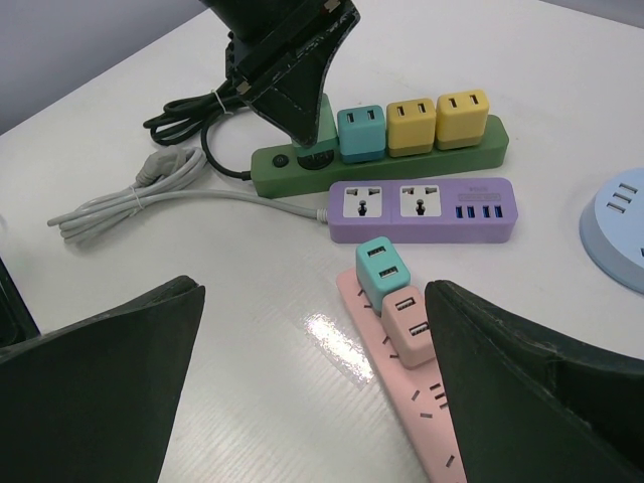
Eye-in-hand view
<question>Judging by the image, which way, down or up, should the pink power strip go to reach the teal plug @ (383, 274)?</question>
<answer>up</answer>
<question>Relative to the gripper, is the teal plug on the right? (Y/N)</question>
<answer>Y</answer>
<question>Should the gripper translate right or left in the image frame to decrease separation from the pink power strip?</question>
<answer>right</answer>
